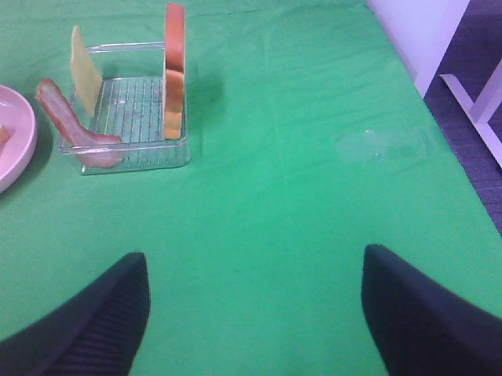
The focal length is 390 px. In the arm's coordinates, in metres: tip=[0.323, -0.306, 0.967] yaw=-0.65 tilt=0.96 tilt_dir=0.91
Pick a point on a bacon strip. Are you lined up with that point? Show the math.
Bacon strip: pixel (49, 95)
Spot straight below the gripper: below the picture
Offset right in the picture: about -0.194 m
Offset up in the picture: about 0.249 m
Picture right, in the arm's axes = (cos(yaw), sin(yaw)) = (cos(-0.65), sin(-0.65)) = (0.796, -0.605)
Picture up, in the arm's axes = (-sin(yaw), cos(yaw)) = (0.605, 0.796)
Move = offset right * picture right + offset up * picture up = -0.194 * (0.796, -0.605) + 0.249 * (0.605, 0.796) = (-0.004, 0.316) m
Goal = tip + move = (0.323, -0.306) + (-0.004, 0.316) = (0.319, 0.010) m
Distance to move = sqrt((-0.004)^2 + 0.316^2) = 0.316 m
Lined up (within 0.02 m)? 0.316 >= 0.02, so no
